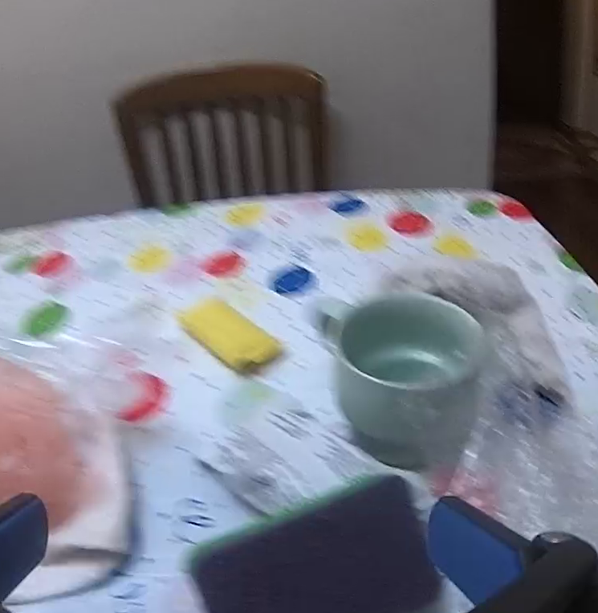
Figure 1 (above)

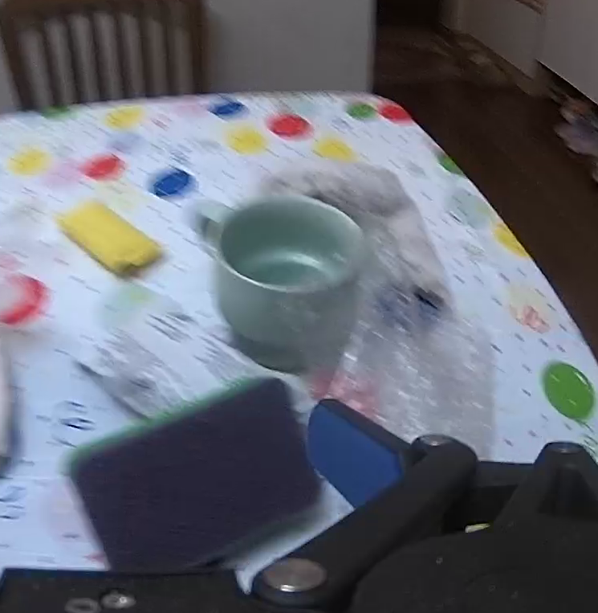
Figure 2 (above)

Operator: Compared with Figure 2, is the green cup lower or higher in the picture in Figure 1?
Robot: lower
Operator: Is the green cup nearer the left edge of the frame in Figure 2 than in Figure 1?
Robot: yes
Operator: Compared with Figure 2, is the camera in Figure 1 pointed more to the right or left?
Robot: left
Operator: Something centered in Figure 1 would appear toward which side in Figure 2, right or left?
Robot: left
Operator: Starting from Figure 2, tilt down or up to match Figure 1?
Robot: up
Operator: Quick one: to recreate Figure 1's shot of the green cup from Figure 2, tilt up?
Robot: yes
